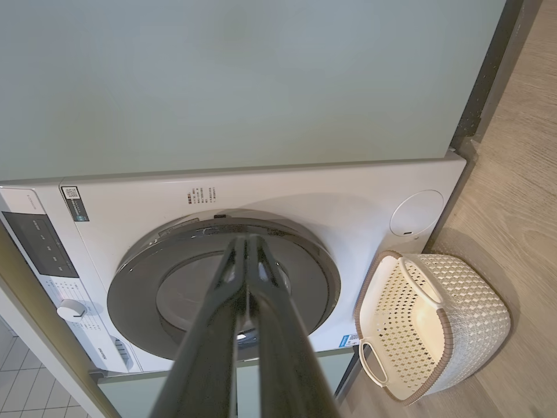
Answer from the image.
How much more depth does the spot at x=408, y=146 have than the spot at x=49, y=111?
About 159 mm.

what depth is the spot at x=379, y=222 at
About 577 mm.

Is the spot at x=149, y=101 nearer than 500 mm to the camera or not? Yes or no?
Yes.

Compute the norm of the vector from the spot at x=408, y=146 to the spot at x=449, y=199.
About 203 mm.

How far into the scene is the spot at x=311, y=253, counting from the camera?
About 523 mm.

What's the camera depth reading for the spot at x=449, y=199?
About 613 mm.

